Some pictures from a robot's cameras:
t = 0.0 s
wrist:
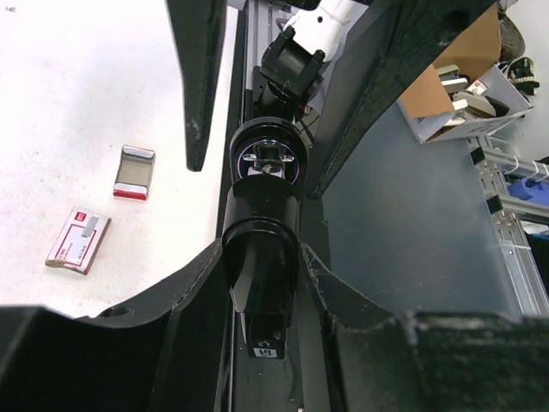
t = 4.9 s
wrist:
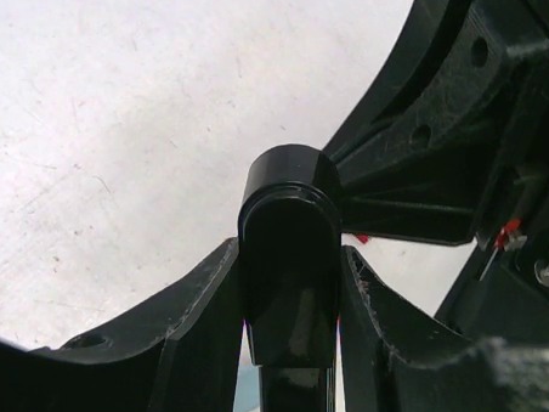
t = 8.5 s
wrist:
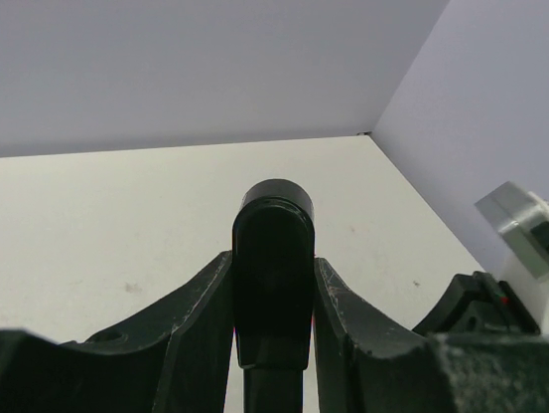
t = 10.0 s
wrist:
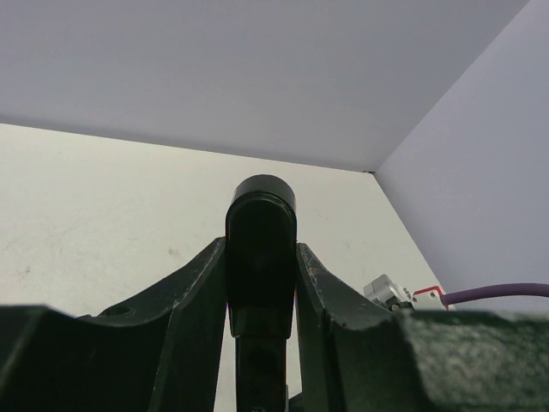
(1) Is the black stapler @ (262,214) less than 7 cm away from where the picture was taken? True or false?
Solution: false
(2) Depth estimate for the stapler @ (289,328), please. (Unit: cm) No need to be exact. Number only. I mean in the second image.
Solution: 14
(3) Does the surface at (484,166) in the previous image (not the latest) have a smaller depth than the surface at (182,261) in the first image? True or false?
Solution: false
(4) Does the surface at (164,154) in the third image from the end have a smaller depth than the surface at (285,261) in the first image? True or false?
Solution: false
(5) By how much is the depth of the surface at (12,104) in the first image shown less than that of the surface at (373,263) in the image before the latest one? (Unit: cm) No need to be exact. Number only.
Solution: 24
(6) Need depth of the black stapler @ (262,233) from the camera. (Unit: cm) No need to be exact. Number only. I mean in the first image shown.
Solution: 11
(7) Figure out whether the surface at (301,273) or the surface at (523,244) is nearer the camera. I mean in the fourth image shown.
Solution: surface at (301,273)
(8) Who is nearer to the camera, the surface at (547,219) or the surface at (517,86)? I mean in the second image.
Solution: surface at (517,86)
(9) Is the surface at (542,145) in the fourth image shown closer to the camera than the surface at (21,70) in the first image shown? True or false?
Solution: false
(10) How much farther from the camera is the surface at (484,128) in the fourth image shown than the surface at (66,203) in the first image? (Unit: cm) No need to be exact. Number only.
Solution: 38
